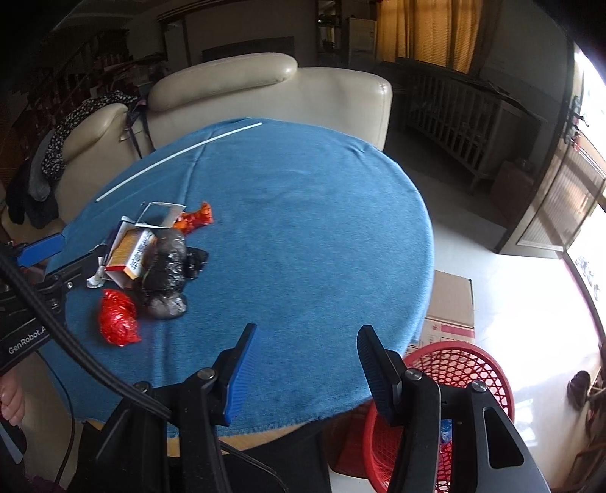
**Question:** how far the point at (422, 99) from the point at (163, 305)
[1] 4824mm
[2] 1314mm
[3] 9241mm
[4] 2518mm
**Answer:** [4] 2518mm

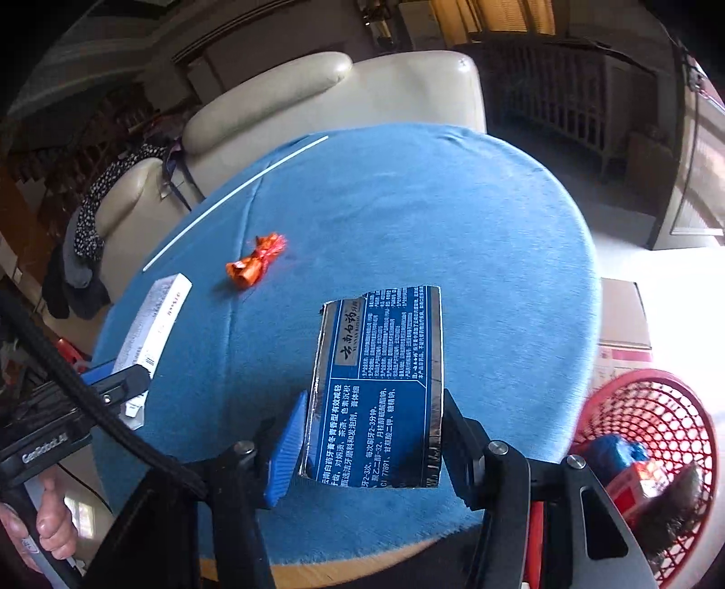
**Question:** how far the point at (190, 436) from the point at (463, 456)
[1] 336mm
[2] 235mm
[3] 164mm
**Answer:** [2] 235mm

